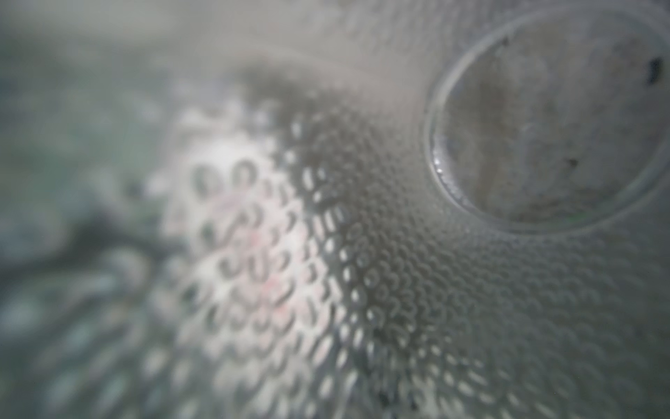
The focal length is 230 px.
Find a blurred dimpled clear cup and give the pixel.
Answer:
(398, 290)

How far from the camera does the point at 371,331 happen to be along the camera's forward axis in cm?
9.8

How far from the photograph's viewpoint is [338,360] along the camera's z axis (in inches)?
3.56

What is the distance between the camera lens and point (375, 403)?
0.060 m

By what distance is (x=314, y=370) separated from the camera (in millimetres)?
86
